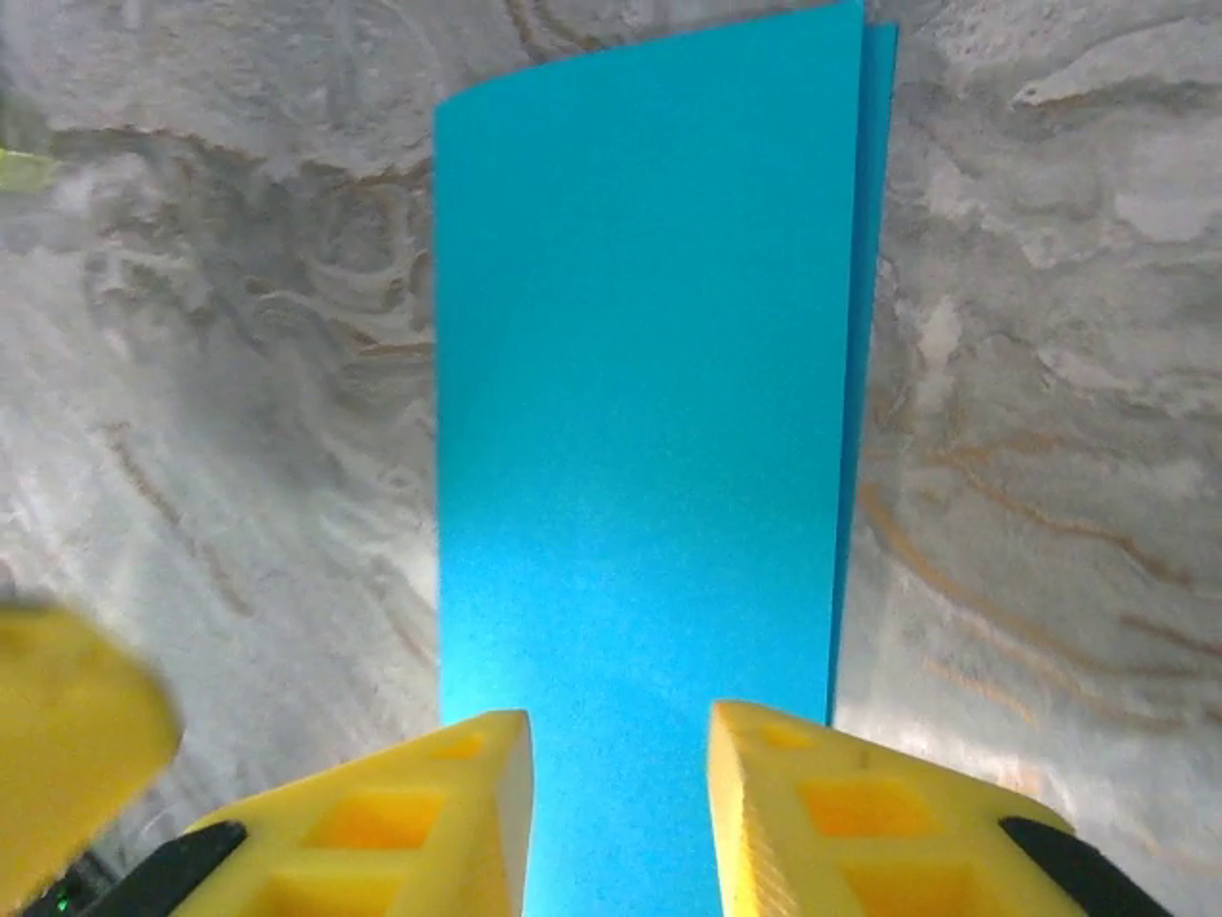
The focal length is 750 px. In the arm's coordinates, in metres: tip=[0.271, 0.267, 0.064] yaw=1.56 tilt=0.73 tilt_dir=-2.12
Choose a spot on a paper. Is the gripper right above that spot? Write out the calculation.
Paper: pixel (640, 384)
Going straight down, the gripper lands at: (789, 635)
Offset right in the image ≈ -0.029 m
Offset up in the image ≈ 0.045 m
Image right, in the arm's axes = (cos(yaw), sin(yaw)) = (cos(1.56), sin(1.56)) = (0.011, 1.000)
Image up, in the arm's axes = (-sin(yaw), cos(yaw)) = (-1.000, 0.011)
Move = offset right * image right + offset up * image up = -0.029 * (0.011, 1.000) + 0.045 * (-1.000, 0.011) = (-0.045, -0.029) m
Target = tip + move = (0.271, 0.267) + (-0.045, -0.029) = (0.226, 0.238) m
Length of the move = sqrt((-0.045)^2 + (-0.029)^2) = 0.054 m
Lined up (within 0.02 m)? 0.054 >= 0.02, so no
